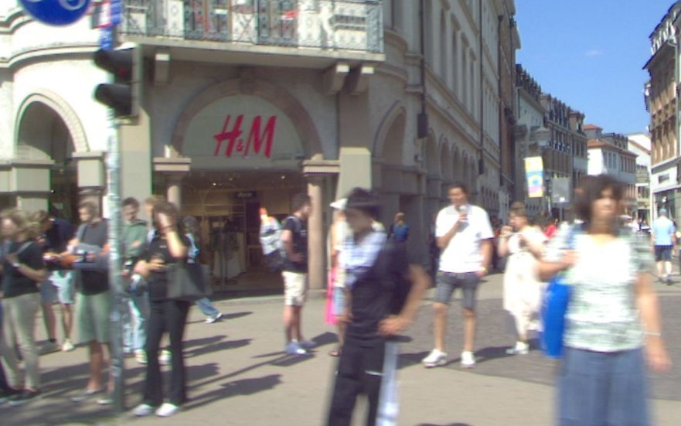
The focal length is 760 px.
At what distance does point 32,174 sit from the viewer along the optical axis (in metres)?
15.2

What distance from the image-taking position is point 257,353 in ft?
29.3

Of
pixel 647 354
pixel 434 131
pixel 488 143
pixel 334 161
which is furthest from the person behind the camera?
pixel 488 143

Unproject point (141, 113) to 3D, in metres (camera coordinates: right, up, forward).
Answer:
(-1.58, 0.77, 6.31)

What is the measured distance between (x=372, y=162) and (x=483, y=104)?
20.2 meters

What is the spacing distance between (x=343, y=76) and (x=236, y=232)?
9350 millimetres

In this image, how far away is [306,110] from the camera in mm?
14661

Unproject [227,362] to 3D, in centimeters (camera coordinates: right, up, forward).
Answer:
(-120, -157, 834)

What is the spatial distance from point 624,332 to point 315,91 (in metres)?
11.8

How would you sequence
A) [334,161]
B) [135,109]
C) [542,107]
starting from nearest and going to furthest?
[135,109] < [334,161] < [542,107]

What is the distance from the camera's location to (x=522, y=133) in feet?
175

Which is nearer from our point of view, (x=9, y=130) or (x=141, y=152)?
(x=141, y=152)

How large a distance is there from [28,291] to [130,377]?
1.25 metres

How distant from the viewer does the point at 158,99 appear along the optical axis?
46.3ft

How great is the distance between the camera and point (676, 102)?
47357 millimetres

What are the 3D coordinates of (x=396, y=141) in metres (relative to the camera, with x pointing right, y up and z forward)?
(1.34, 1.61, 17.64)

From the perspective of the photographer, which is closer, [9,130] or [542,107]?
[9,130]

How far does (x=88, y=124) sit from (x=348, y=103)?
473cm

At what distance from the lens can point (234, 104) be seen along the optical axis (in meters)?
16.3

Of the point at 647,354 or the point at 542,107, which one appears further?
the point at 542,107

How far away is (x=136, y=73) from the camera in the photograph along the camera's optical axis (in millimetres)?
6245

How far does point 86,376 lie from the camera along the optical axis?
793 centimetres

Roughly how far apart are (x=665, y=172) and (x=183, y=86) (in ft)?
145
